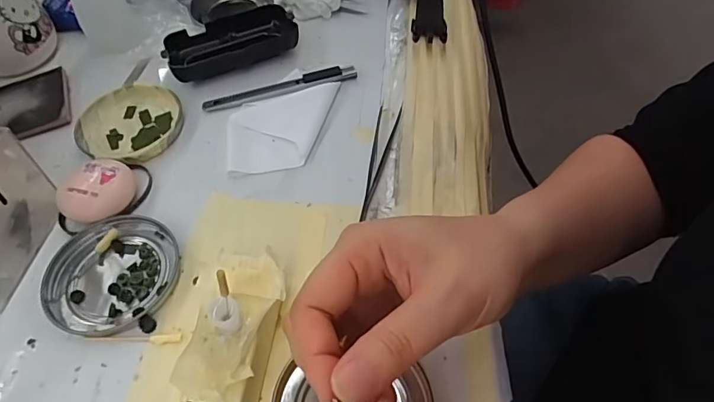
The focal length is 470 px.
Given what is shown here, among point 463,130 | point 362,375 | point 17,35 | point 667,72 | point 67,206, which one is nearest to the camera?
point 362,375

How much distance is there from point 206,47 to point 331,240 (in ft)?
0.741

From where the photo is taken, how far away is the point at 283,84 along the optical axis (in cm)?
39.0

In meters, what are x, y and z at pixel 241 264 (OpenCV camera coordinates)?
(-0.064, 0.035, 0.261)

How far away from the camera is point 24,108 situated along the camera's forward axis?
0.381 meters

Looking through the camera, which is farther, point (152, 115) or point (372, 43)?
point (372, 43)

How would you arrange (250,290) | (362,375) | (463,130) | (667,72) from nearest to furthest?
(362,375) < (250,290) < (463,130) < (667,72)

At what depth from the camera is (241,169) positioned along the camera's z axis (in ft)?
1.112

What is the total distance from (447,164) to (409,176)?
0.029m

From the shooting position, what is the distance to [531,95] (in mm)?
1448

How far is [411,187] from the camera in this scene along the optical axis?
0.328 m

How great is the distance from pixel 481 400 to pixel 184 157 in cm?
25.8

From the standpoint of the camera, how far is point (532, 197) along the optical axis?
0.273 meters

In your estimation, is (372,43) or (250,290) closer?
(250,290)

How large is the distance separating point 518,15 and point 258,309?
4.741 feet

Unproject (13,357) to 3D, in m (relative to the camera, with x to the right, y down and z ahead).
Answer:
(-0.195, 0.089, 0.269)

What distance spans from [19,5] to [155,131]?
16.0cm

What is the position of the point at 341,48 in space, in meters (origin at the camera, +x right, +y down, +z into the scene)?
(-0.014, -0.134, 0.420)

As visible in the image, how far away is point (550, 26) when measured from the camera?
4.811ft

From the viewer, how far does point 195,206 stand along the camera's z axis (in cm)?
32.4

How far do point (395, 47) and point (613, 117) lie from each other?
1.391 m

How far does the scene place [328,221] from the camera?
317 millimetres

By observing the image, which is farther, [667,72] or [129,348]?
[667,72]
